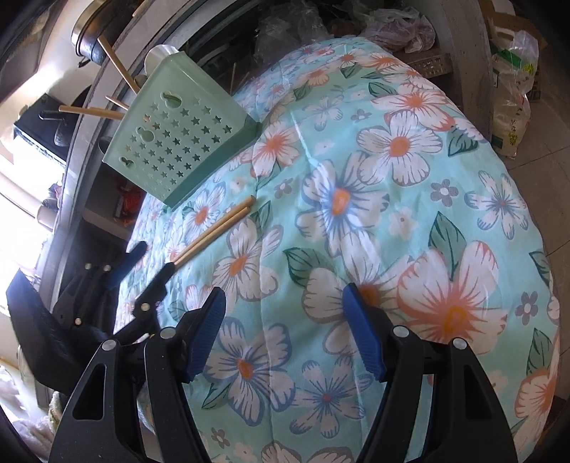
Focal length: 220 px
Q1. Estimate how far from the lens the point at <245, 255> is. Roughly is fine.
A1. 16 cm

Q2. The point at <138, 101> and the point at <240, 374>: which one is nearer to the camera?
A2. the point at <240, 374>

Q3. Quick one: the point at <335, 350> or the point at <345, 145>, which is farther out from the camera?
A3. the point at <345, 145>

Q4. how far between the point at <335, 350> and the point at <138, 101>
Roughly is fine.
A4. 29 cm

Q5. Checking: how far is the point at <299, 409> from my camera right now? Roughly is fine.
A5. 9 cm

